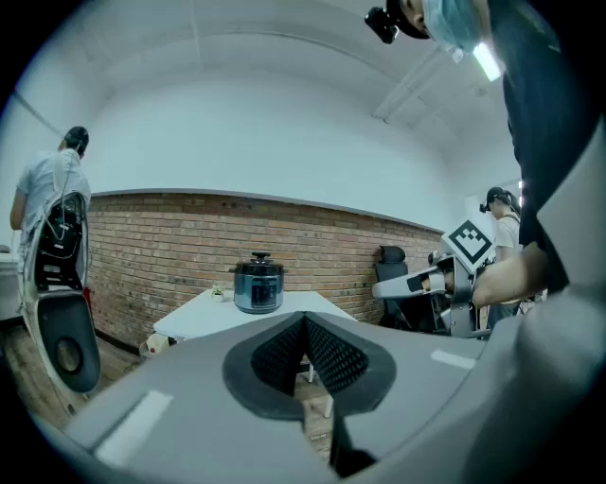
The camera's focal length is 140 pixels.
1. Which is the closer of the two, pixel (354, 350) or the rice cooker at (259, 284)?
pixel (354, 350)
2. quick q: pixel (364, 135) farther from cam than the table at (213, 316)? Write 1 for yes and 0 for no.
1
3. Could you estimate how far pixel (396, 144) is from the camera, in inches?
roughly 55.8 in
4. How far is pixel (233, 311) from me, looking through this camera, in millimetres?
roughly 588 mm
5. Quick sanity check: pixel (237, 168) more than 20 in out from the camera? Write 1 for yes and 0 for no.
1
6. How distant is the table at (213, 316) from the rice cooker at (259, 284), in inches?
roughly 9.8 in
